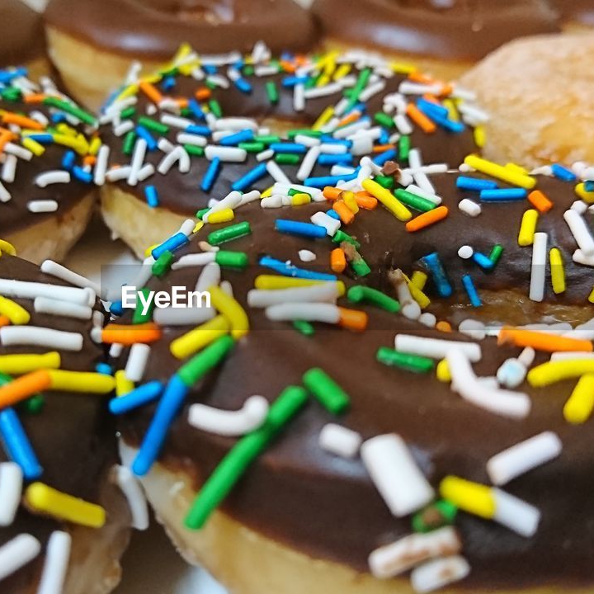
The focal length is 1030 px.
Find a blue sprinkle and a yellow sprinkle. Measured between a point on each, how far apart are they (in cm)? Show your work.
Blue sprinkle: pixel (160, 425), depth ≈ 10.7 cm
Yellow sprinkle: pixel (572, 370), depth ≈ 10.6 cm
Gap in the image plane ≈ 4.3 cm
Depth gap = 10.7 − 10.6 = 0.1 cm
Straight-line distance = √(gap in the image plane² + depth gap²) = √(4.3² + 0.1²) = 4.3 cm
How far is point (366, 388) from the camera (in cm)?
10.5
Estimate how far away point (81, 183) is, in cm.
18.8
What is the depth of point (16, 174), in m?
0.180
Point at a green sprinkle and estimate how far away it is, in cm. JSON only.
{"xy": [244, 455], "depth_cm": 10.1}
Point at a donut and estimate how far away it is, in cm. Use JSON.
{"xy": [257, 127], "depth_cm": 19.8}
